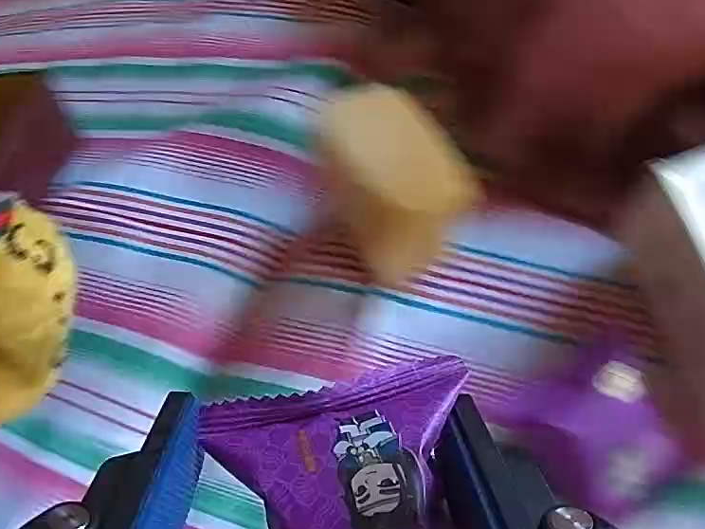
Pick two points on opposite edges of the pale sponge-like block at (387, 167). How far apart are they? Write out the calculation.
Physical size ≈ 7.3 cm
Endpoints: (341, 91), (439, 251)
Size in pixels = √((439 - 341)² + (251 - 91)²) = 188 px
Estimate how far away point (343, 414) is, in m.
0.110
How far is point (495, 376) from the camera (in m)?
0.214
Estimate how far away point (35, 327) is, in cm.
14.7
